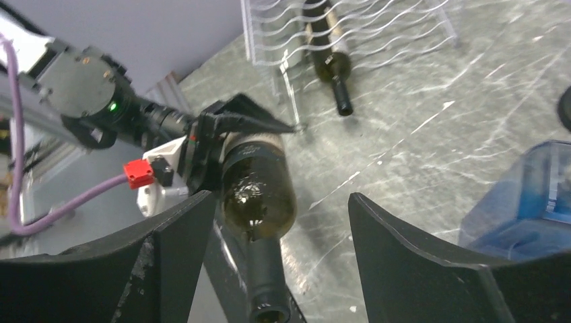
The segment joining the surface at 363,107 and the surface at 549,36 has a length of 13.4 inches.
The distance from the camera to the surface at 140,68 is 29.8 inches.
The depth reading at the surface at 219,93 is 28.4 inches.
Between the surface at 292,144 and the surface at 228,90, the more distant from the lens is the surface at 228,90.
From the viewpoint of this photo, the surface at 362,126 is 22.1 inches away.
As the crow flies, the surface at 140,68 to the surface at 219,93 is 9.1 inches.
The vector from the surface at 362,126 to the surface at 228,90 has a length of 13.6 inches.
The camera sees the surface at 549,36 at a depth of 20.2 inches.
